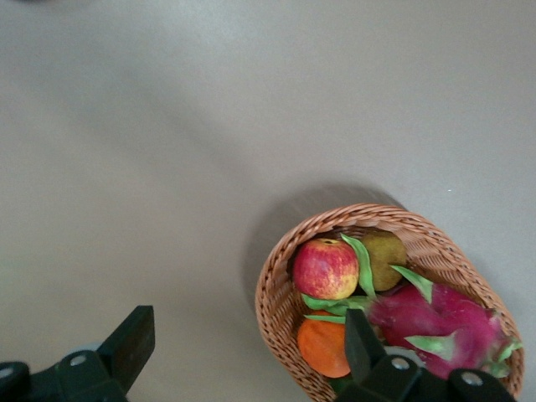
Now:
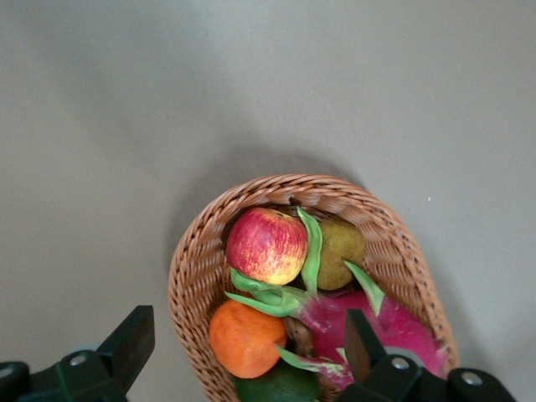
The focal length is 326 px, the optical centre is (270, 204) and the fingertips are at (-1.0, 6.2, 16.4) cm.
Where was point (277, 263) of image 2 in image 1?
[338, 283]
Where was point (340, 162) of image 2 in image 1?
[364, 182]
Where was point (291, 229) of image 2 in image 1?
[341, 252]
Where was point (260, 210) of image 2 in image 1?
[312, 244]
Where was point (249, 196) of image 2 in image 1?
[302, 236]
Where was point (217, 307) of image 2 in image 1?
[298, 326]
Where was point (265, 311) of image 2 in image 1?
[339, 322]
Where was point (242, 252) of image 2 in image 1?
[309, 282]
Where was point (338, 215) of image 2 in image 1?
[375, 227]
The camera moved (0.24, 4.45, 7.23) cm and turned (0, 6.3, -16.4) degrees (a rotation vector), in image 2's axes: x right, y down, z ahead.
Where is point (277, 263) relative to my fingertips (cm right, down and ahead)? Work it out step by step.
Match in image 1: (338, 283)
Lens distortion: small
Corrected for the turn = (338, 283) rotated by (0, -6.3, 16.4) degrees = (277, 293)
Disparity in y = 293 - 263 = 30 px
Pixels from centre = 293 - 204 = 89 px
Depth = (focal length · move down - pixels from centre · move ahead) / disparity = (326 · 4.45 - 89 · 7.23) / 30 = (1450.7 - 643.47) / 30 = 807.23 / 30 = 26.9 cm
Right of the camera = (x - centre x) · depth / focal length = (277 - 270) · 26.9 / 326 = 0.6 cm
Down from the camera = (y - centre y) · depth / focal length = (263 - 204) · 26.9 / 326 = 4.9 cm
From the fingertips = (right, down, depth) - fingertips = (0.6, 4.9, 26.9) - (-1.0, 6.2, 16.4) = (1.6, -1.3, 10.5) cm
Would the fingertips close on that exact spot? no
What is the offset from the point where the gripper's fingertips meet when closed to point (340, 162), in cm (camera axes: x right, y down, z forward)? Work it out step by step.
Match in image 1: (364, 182)
Lens distortion: small
Corrected for the turn = (364, 182) rotated by (0, -6.3, 16.4) degrees = (329, 204)
Disparity in y = 204 - 162 = 42 px
Pixels from centre = 204 - 204 = 0 px
Depth = (focal length · move down - pixels from centre · move ahead) / disparity = (326 · 4.45 - 0 · 7.23) / 42 = (1450.7 - 0) / 42 = 1450.7 / 42 = 34.5 cm
Right of the camera ≈ 7.4 cm
Down from the camera ≈ -4.6 cm
From the fingertips = (right, down, depth) - fingertips = (7.4, -4.6, 34.5) - (-1.0, 6.2, 16.4) = (8.4, -10.8, 18.1) cm
Would the fingertips close on that exact spot? no
